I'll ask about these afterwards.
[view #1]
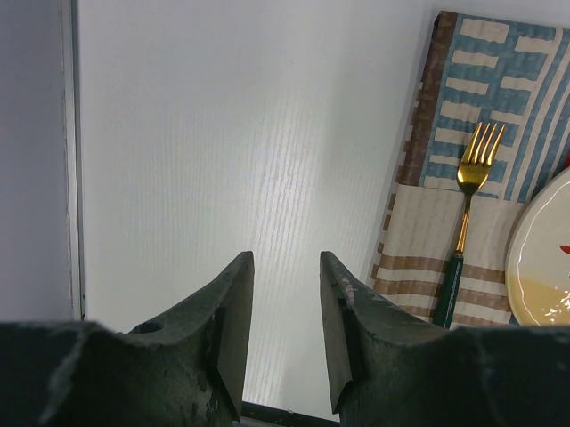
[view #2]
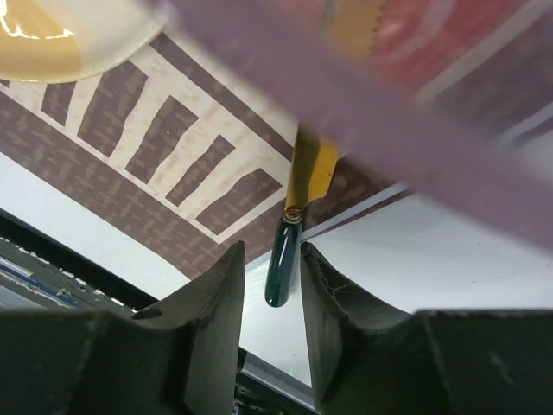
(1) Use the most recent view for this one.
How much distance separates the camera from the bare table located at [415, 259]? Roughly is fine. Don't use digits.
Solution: Fifteen centimetres
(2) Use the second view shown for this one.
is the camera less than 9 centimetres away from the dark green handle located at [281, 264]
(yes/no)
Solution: No
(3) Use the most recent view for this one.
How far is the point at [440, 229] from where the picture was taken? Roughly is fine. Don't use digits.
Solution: Fourteen centimetres
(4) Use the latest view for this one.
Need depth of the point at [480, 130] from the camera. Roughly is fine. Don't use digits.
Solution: Ten centimetres
